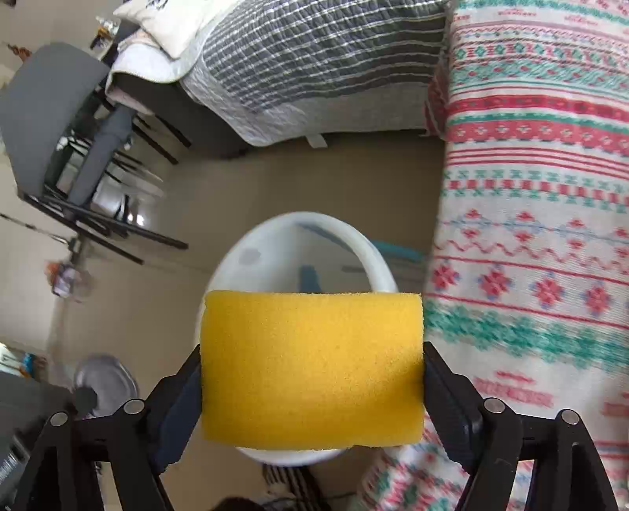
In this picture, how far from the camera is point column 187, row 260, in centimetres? Approximately 83.8 centimetres.
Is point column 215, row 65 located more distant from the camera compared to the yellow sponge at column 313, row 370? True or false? true
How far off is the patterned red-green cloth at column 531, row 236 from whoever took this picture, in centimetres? It's 9.1 centimetres away.
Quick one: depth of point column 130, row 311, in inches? It's 38.7 inches away.
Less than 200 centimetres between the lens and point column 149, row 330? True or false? true
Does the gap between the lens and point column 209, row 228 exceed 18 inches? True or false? true
